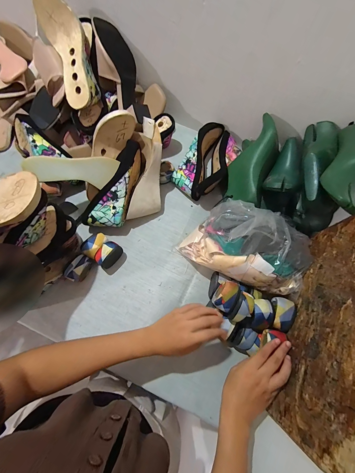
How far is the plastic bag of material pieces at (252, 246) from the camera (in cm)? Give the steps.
Edges: (185, 238), (299, 286)
Physical size ≈ 28.3 cm
Apparent size = √((299 - 185)² + (286 - 238)²) = 124 px
Focal length ≈ 210 px
Distance from the camera = focal length · physical size / apparent size = 210 · 28.3 / 124 = 47.9 cm
